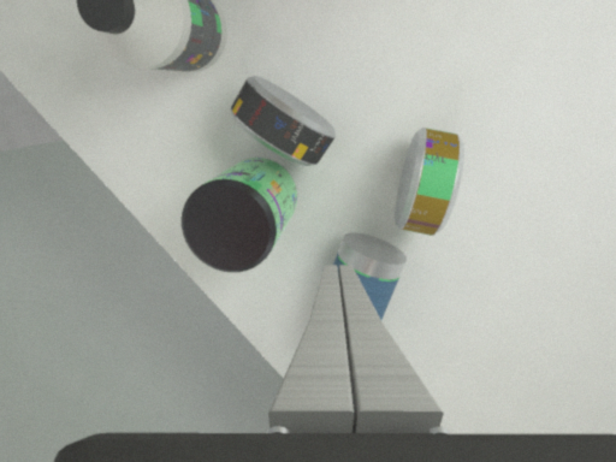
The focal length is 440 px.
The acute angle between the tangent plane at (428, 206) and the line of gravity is 76 deg.
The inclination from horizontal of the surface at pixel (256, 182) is 90 deg.
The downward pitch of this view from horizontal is 70 deg.
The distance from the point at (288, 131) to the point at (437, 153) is 0.111 m.
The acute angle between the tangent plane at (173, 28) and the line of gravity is 37 deg.
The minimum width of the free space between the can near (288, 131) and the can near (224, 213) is 0.025 m.
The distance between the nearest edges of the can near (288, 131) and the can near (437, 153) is 0.064 m.
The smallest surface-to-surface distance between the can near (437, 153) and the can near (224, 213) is 0.091 m.
